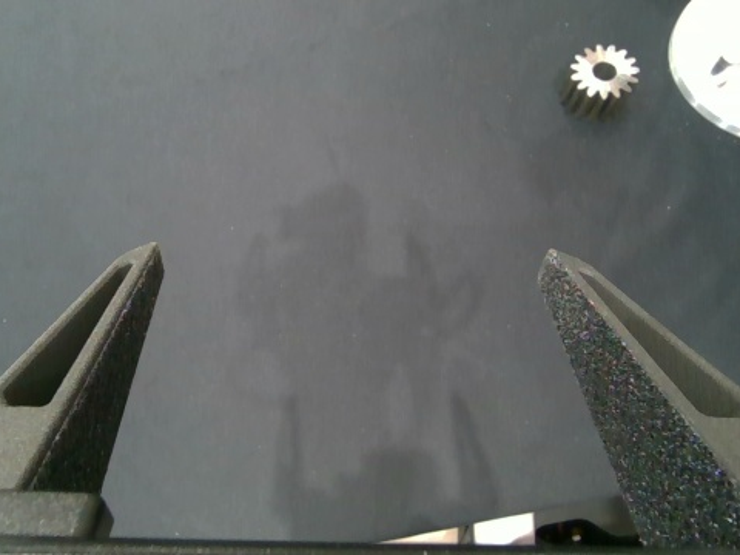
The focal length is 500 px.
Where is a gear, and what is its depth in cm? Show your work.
Position in the image: (598, 84)
Edges: (570, 71), (626, 92)
Apparent size = √((626 − 570)² + (92 − 71)²) = 60 px
Real size ≈ 3.8 cm
Distance = focal length × real size ÷ apparent size = 500 × 3.8 ÷ 60 = 31.7 cm
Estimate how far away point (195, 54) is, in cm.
40.7
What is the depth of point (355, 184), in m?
0.36
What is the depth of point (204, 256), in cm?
35.7
